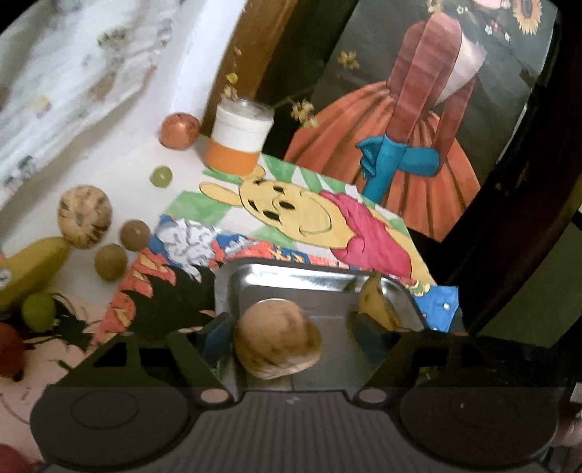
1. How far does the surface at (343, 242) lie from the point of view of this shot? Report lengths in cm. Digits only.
36.2
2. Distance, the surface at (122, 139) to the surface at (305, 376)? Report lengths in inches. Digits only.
14.5
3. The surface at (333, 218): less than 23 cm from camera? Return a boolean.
False
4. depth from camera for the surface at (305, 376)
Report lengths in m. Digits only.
0.181
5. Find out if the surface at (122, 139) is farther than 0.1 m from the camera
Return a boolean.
True
